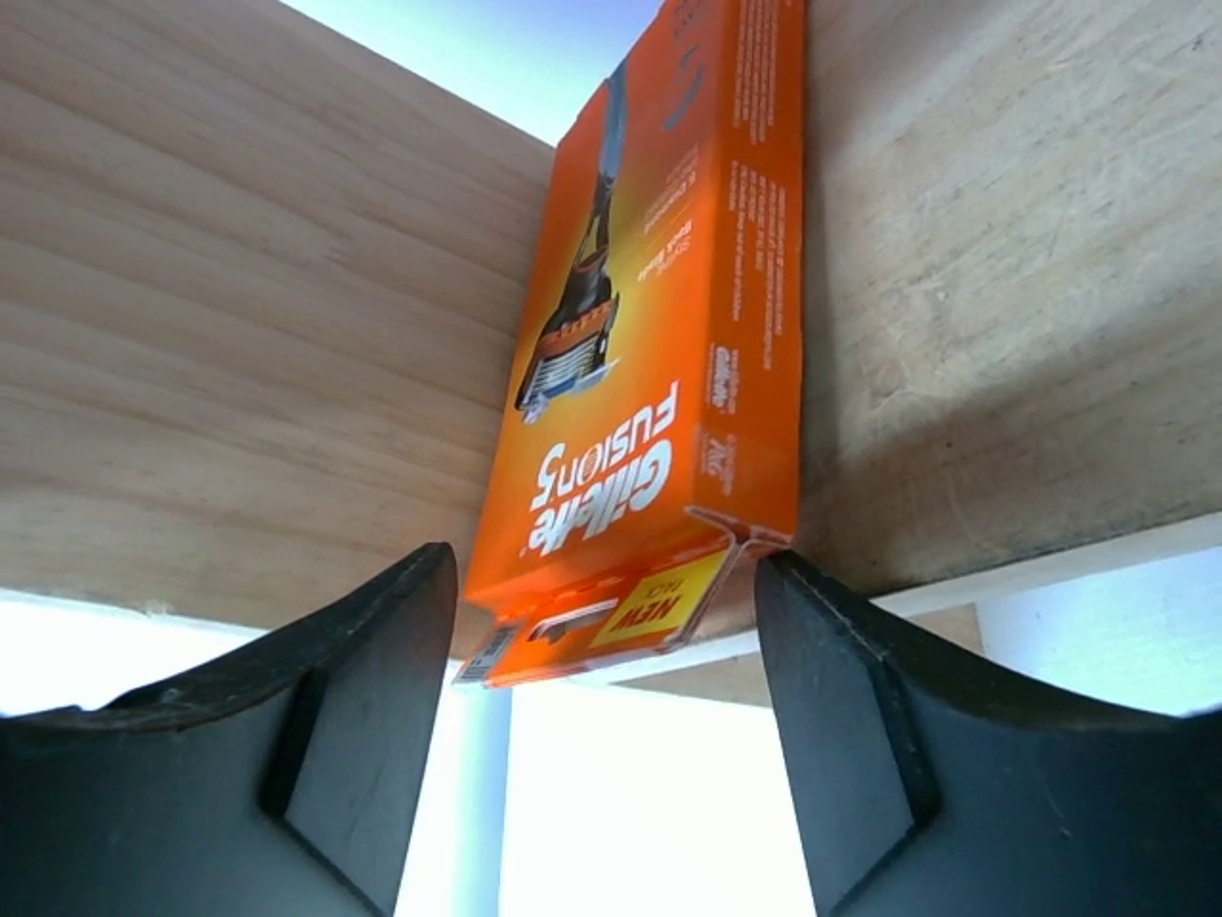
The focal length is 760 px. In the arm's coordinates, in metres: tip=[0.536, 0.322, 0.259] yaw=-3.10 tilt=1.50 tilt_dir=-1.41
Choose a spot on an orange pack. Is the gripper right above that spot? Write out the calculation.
Orange pack: pixel (646, 463)
Going straight down, the gripper lands at: (602, 553)
Gap right in the image ≈ 0.017 m
Gap up in the image ≈ 0.013 m
Image right, in the arm's axes = (cos(yaw), sin(yaw)) = (cos(-3.10), sin(-3.10)) = (-0.999, -0.042)
Image up, in the arm's axes = (-sin(yaw), cos(yaw)) = (0.042, -0.999)
Move = gap right × image right + gap up × image up = 0.017 × (-0.999, -0.042) + 0.013 × (0.042, -0.999) = (-0.016, -0.014) m
Target = tip + move = (0.536, 0.322) + (-0.016, -0.014) = (0.520, 0.308) m
Length of the move = √((-0.016)² + (-0.014)²) = 0.021 m
Lined up (within 0.02 m)? 0.021 ≥ 0.02, so no
